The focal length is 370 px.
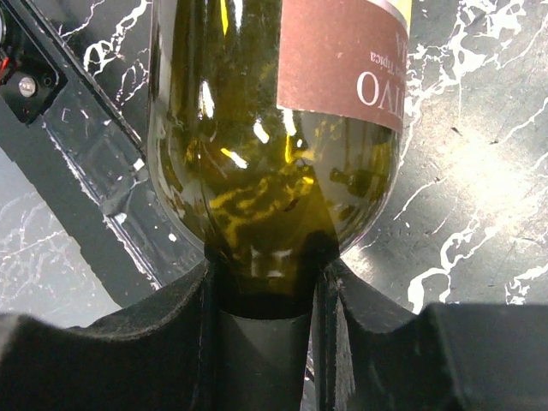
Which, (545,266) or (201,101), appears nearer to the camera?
(201,101)

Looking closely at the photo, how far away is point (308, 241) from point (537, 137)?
0.235 meters

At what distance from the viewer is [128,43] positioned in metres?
0.346

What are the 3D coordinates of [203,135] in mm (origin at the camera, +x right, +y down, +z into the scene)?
(-17, -16, 89)

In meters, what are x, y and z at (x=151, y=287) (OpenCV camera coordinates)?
(-0.116, 0.078, 0.358)

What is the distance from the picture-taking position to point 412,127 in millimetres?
271

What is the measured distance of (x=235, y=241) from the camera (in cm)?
9.5

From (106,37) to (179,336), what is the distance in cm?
36.2

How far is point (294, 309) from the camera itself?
10.7cm

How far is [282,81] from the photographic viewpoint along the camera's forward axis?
0.259 ft

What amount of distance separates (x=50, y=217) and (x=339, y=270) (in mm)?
379

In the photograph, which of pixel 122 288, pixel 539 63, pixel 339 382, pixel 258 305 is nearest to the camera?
pixel 339 382

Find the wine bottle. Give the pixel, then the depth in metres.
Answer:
(271,171), 0.085 metres

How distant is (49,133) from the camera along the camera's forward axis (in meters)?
0.387

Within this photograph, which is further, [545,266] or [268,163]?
[545,266]

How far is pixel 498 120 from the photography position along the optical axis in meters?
0.252

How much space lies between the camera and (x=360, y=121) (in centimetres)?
8.4

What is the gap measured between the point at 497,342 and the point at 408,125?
0.264 m
